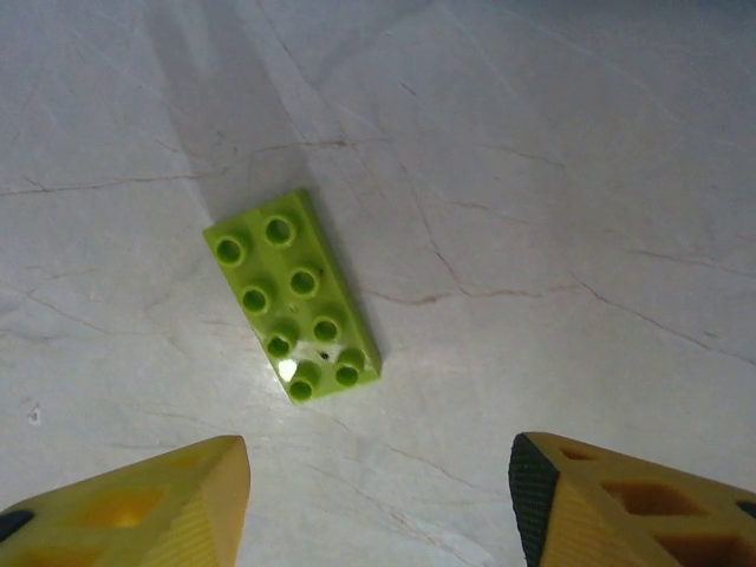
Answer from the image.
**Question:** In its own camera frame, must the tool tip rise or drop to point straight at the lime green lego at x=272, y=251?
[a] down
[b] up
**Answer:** b

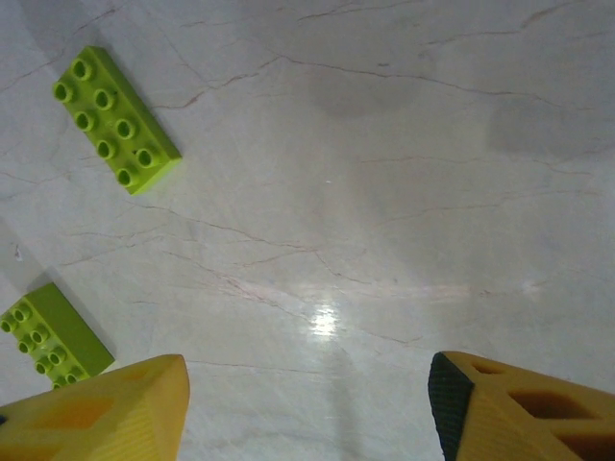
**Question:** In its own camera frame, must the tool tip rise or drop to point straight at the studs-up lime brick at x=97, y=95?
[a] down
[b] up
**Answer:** b

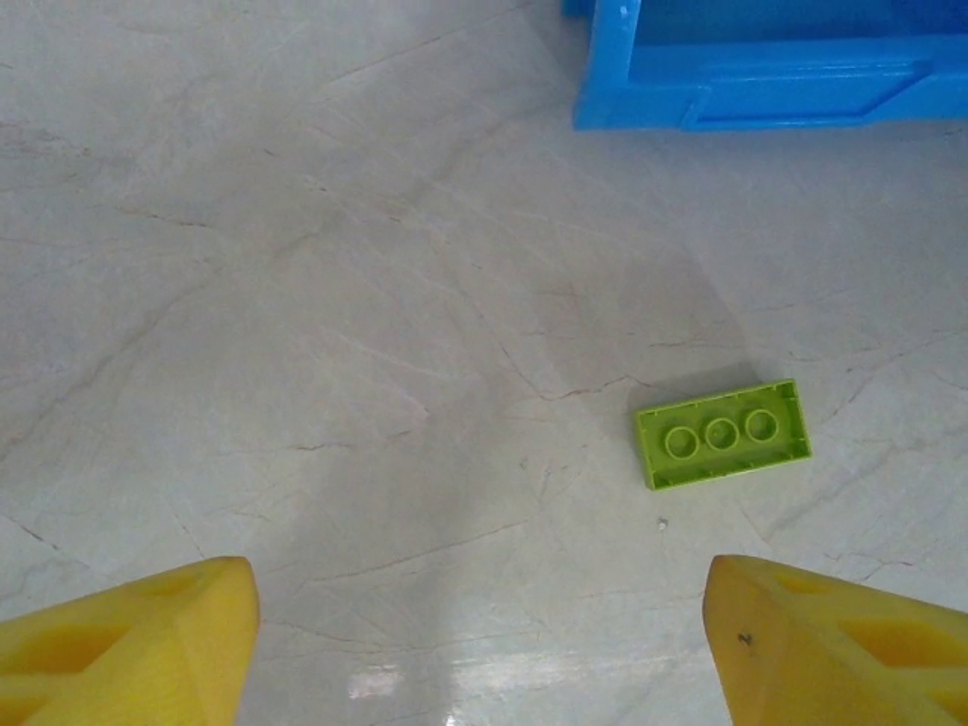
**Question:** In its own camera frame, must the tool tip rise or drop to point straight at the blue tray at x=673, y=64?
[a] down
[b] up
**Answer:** b

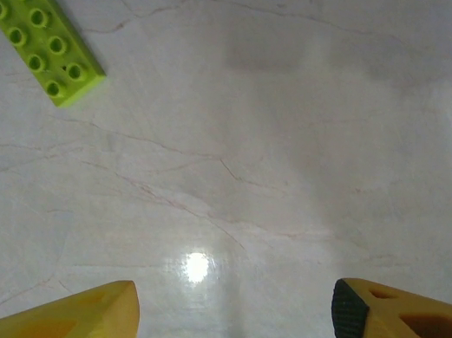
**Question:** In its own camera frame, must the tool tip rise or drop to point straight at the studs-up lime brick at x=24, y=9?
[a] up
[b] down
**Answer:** a

